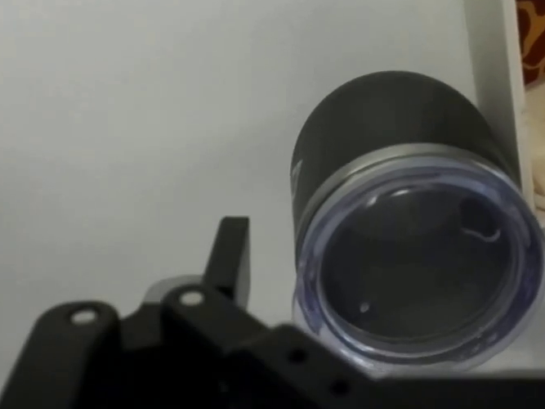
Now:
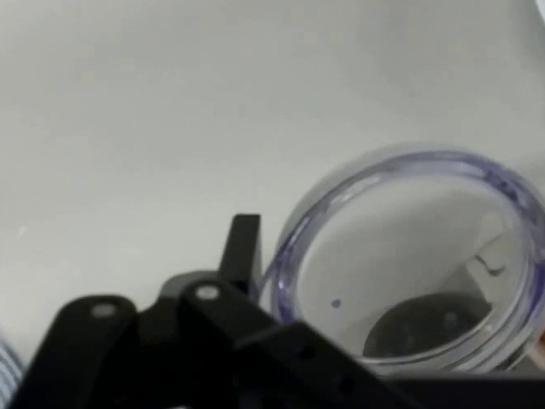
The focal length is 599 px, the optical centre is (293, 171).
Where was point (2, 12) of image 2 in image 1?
out of view
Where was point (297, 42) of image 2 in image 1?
out of view
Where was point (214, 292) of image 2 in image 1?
on the gripper
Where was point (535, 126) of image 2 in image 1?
out of view
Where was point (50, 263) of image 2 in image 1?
out of view
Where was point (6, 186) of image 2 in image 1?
out of view
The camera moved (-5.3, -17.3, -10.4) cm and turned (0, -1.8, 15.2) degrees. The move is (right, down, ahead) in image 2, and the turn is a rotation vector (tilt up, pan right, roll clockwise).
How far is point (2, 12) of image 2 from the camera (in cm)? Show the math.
Same point in image 1: out of view, so can't triangulate
Depth by eye ~ 29.0 cm
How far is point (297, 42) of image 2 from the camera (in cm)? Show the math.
Same point in image 1: out of view, so can't triangulate
Depth by eye ~ 30.2 cm
